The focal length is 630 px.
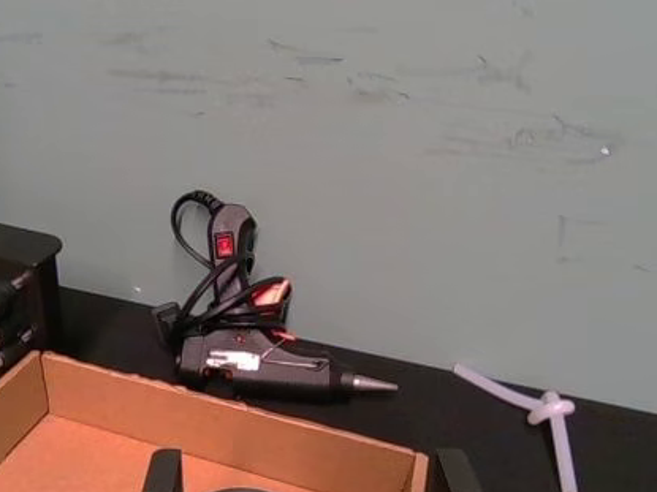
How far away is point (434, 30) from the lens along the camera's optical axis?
312mm

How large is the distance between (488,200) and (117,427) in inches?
9.01

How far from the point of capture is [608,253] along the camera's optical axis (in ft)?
1.11

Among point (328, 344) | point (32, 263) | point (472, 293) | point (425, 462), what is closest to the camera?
point (425, 462)

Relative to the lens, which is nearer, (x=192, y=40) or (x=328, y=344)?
(x=192, y=40)

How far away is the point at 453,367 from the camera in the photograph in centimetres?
39.2

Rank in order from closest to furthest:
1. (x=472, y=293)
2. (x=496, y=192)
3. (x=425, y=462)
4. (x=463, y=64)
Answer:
(x=425, y=462)
(x=463, y=64)
(x=496, y=192)
(x=472, y=293)

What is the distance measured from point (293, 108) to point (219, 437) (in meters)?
0.18

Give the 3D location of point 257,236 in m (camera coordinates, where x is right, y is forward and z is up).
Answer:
(-0.044, 0.383, 0.006)

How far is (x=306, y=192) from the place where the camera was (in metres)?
0.36

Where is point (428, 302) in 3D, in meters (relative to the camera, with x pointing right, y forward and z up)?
(0.059, 0.376, -0.034)

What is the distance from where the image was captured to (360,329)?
0.40 meters

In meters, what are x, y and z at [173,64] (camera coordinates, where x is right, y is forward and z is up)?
(-0.087, 0.350, 0.102)

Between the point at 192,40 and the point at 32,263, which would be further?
the point at 192,40

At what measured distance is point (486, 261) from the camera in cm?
35.6

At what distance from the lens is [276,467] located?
0.970 feet

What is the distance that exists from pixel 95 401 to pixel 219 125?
16.7cm

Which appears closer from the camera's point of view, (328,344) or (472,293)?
(472,293)

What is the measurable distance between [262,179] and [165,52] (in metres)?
0.09

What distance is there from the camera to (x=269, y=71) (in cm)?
33.9

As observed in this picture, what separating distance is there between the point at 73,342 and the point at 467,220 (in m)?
0.25

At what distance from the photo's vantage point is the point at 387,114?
33.4 cm

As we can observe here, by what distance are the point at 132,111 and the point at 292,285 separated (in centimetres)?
14.3
